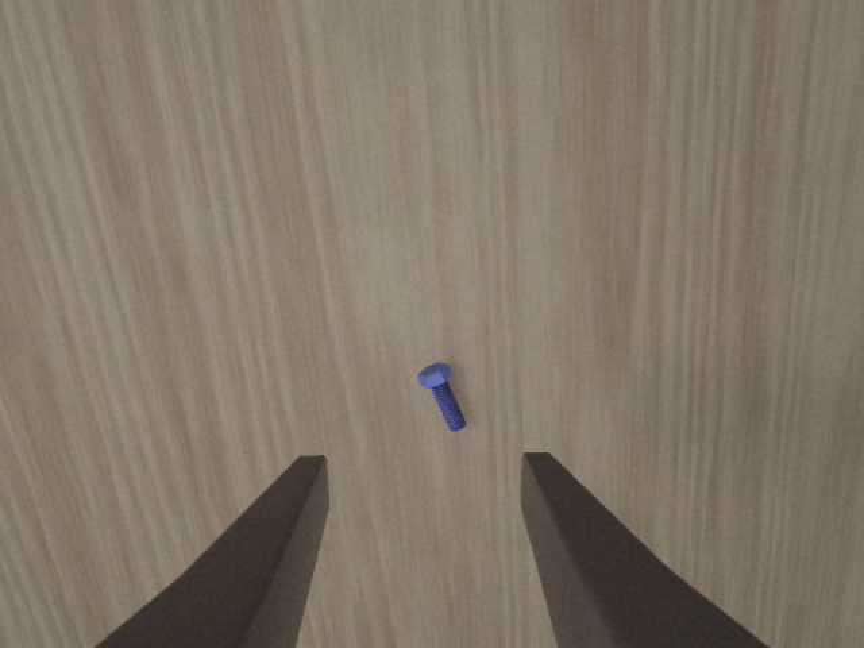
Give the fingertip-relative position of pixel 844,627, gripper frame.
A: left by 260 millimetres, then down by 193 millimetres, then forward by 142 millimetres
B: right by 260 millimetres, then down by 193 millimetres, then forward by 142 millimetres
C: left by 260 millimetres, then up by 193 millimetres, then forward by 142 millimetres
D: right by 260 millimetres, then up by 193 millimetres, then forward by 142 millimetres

B

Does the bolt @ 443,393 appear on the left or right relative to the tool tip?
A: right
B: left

A

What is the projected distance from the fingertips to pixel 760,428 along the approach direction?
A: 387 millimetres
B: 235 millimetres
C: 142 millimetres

C

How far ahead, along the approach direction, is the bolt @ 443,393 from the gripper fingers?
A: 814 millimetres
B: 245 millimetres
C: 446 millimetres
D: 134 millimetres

D

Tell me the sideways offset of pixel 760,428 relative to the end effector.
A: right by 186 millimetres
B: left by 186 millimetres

A

